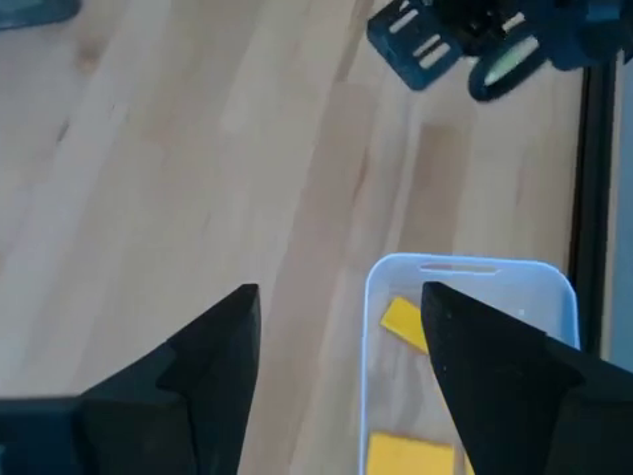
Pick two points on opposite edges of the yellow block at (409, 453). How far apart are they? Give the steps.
Actual size: about 6.1 cm
Endpoints: (368, 453), (453, 453)
Size in the image = 453 - 368 = 85 px
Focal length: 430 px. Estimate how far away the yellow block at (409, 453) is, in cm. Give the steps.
Depth = focal length * actual size / size in the image = 430 * 6.1 / 85 = 30.9 cm
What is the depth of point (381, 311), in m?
0.36
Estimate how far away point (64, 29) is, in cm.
44.7
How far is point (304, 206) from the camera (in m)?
0.39
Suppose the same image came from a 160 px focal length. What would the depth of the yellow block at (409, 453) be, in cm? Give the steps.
Depth = focal length * actual size / size in the image = 160 * 6.1 / 85 = 11.5 cm
